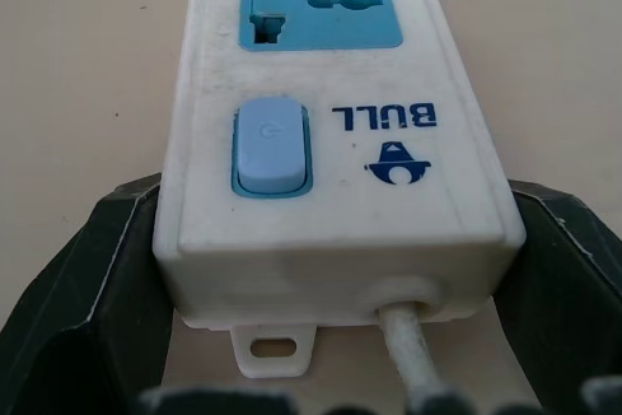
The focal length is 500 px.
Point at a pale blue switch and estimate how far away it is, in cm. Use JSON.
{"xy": [271, 154], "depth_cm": 7.4}
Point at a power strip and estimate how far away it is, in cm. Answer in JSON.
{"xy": [336, 189], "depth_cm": 7.4}
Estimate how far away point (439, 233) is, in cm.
7.0
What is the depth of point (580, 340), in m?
0.065
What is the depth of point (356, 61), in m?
0.090
